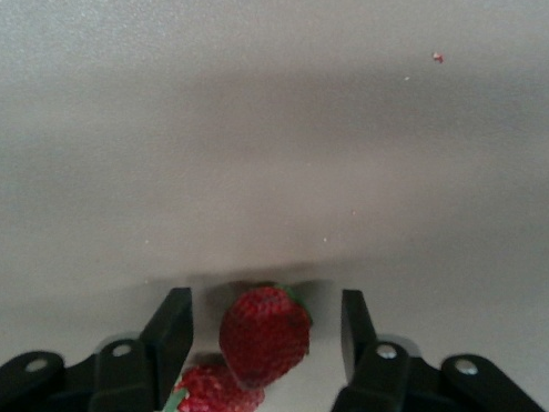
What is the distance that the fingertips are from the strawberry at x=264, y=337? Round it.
2 centimeters
